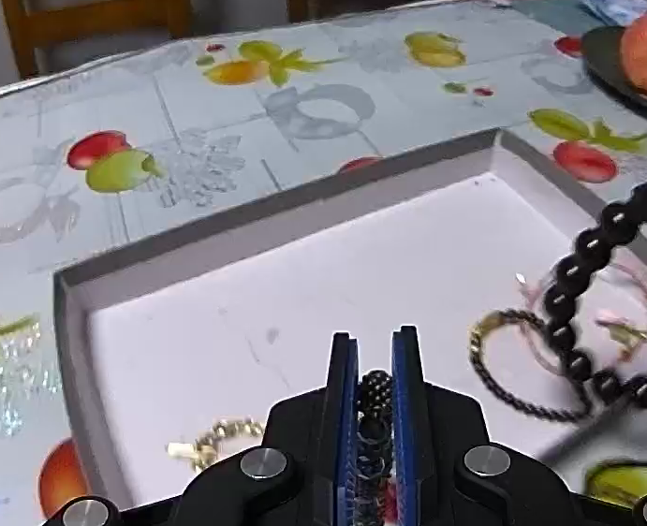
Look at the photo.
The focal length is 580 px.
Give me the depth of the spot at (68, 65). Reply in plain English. From where the picture was taken, the spot at (68, 65) is about 1121 millimetres away.
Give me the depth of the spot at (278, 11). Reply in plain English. From where the picture was taken, the spot at (278, 11) is about 1306 millimetres away.
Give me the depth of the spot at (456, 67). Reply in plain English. From where the picture was taken, the spot at (456, 67) is about 516 millimetres away.
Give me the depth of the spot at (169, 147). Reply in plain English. From where the picture was taken, the spot at (169, 147) is about 422 millimetres away.
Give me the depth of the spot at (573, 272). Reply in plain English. From where the picture was taken, the spot at (573, 272) is about 177 millimetres away.
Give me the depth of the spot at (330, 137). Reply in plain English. From where the picture was taken, the spot at (330, 137) is about 429 millimetres away.
